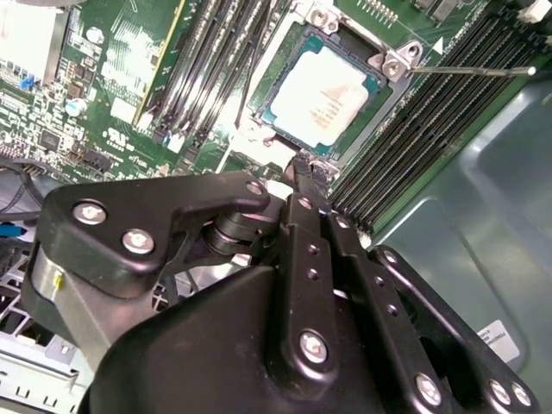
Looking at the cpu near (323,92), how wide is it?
48 millimeters
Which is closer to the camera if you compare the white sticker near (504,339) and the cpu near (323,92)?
the white sticker
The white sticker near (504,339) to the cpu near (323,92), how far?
140 millimeters
